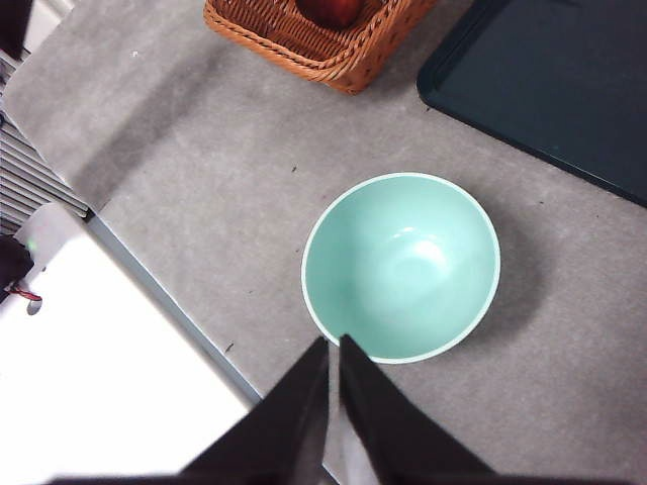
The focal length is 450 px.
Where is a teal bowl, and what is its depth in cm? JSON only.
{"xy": [401, 266], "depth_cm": 31.6}
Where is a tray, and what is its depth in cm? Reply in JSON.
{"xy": [565, 91], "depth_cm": 32.7}
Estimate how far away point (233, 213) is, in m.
0.398
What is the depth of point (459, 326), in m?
0.247
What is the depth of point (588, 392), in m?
0.259
